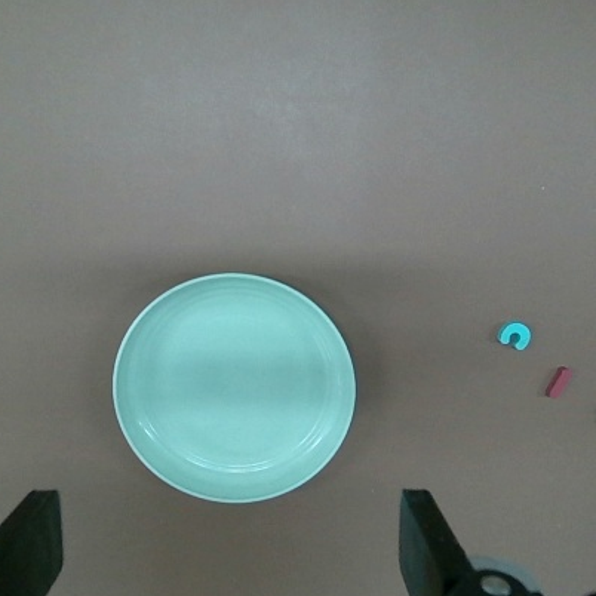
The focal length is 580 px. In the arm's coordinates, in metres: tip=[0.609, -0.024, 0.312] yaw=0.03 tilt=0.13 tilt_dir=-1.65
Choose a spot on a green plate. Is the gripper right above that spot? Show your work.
Green plate: at (236, 387)
Going straight down, the gripper lands at: (260, 284)
Gap right in the image ≈ -0.023 m
Gap up in the image ≈ -0.092 m
Image right, in the arm's axes = (cos(yaw), sin(yaw)) = (cos(0.03), sin(0.03)) = (1.000, 0.030)
Image up, in the arm's axes = (-sin(yaw), cos(yaw)) = (-0.030, 1.000)
Move = gap right · image right + gap up · image up = -0.023 · (1.000, 0.030) + (-0.092) · (-0.030, 1.000) = (-0.020, -0.093) m
New position = tip + move = (0.609, -0.024) + (-0.020, -0.093) = (0.589, -0.117) m
Distance to move = √((-0.020)² + (-0.093)²) = 0.095 m
Lined up (within 0.02 m)? 0.095 ≥ 0.02, so no
